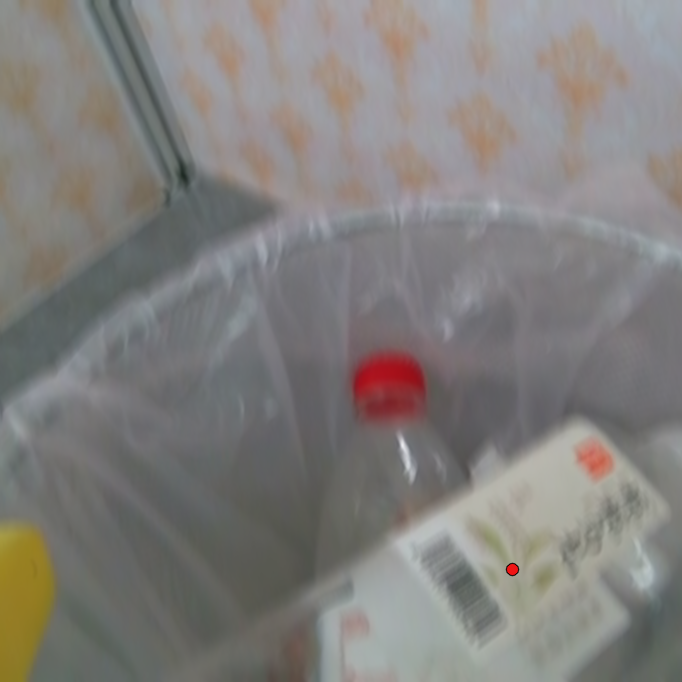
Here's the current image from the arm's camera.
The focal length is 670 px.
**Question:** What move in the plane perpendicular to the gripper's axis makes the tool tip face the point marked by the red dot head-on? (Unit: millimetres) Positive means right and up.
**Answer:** +35, -69

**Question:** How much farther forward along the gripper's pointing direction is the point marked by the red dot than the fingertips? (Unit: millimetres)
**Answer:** 61

